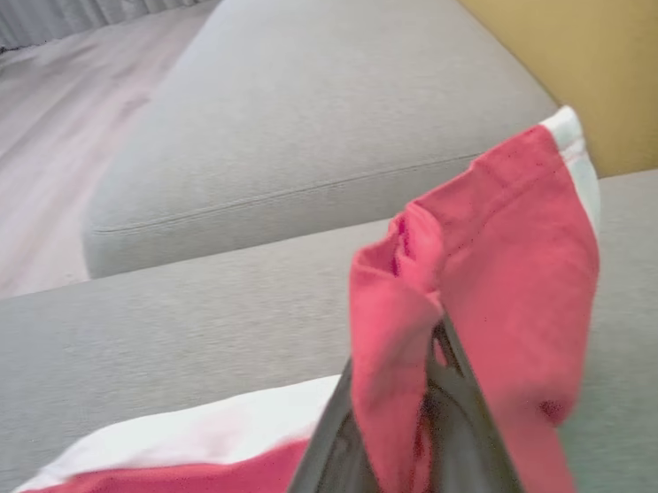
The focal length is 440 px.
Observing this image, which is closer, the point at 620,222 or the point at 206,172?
the point at 620,222

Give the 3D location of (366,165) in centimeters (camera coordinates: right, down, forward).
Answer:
(3.8, -8.1, 44.3)

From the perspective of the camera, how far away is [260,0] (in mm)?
1014

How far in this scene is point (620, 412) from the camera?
0.161 meters

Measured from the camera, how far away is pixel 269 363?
235 millimetres

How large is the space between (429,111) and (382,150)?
0.075m

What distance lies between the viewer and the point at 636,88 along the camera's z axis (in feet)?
1.221

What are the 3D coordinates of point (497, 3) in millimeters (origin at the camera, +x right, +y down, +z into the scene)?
(265, -387, 682)

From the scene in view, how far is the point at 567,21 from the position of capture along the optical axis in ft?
1.504

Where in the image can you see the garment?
(507, 262)

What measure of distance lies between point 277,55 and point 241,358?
543mm

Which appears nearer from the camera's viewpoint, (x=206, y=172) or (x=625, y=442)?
(x=625, y=442)

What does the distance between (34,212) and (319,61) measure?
1121mm

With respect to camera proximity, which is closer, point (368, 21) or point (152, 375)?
point (152, 375)

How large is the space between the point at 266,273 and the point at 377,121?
0.245m

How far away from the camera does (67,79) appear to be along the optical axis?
2.458 meters

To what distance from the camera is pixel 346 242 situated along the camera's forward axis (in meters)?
0.315

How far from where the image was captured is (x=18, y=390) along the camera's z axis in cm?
27.0
